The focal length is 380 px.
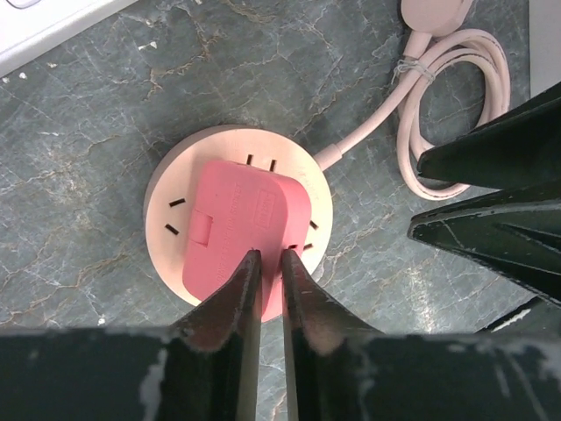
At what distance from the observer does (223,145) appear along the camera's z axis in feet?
0.60

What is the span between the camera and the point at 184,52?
0.19 meters

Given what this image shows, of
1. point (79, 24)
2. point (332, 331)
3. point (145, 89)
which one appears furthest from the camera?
point (145, 89)

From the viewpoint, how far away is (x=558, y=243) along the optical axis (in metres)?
0.14

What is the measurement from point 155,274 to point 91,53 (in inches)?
4.70

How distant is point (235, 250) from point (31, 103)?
120 mm

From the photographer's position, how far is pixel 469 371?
1.30 inches

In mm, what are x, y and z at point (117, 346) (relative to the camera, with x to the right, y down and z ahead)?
(-15, 12, 34)

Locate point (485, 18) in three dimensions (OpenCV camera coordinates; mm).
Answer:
(135, -126, 250)

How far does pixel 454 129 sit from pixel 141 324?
0.791ft

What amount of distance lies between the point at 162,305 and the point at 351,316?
6.51 inches

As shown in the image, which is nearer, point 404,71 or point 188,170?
point 188,170

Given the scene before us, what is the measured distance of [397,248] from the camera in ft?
0.90

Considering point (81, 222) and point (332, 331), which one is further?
point (81, 222)

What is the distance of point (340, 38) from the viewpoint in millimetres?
219

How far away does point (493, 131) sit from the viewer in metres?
0.17

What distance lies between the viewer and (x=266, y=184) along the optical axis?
0.15m

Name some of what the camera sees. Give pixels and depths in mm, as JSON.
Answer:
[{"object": "socket", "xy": [165, 249], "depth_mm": 185}, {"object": "darker pink plug", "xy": [244, 219], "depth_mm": 157}]
